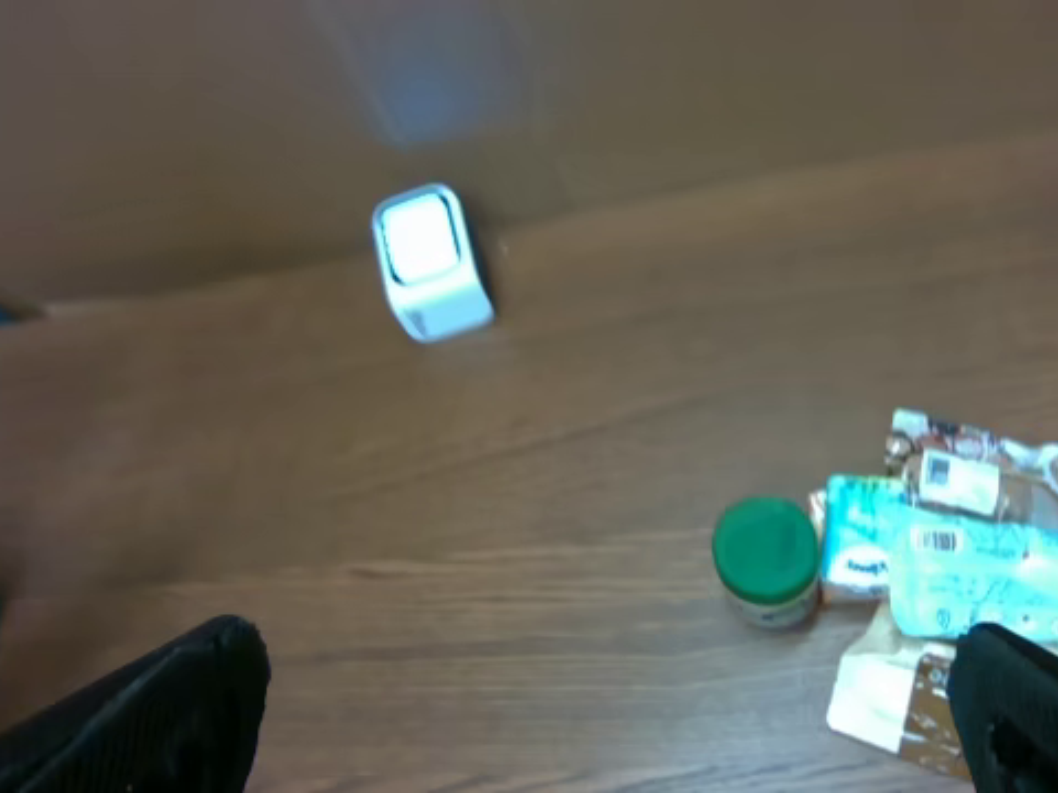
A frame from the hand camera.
viewer distance to the green plastic lid at column 763, row 538: 45 centimeters
the green plastic lid at column 763, row 538 est. width: 6 centimeters
